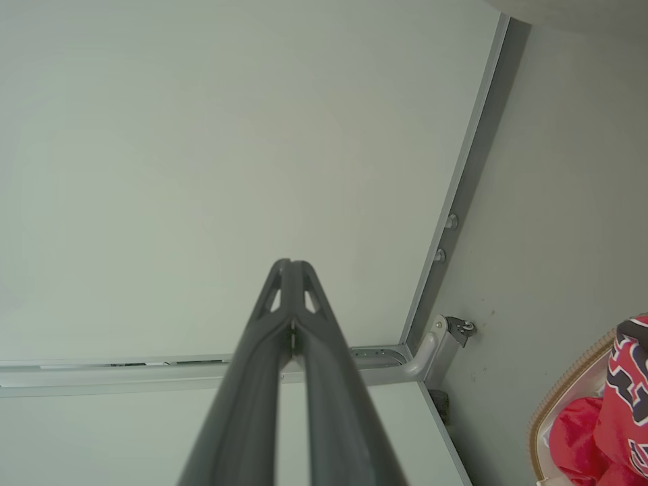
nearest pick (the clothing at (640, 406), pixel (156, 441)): clothing at (640, 406)
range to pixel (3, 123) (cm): 48.5
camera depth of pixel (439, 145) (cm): 69.0
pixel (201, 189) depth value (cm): 63.6
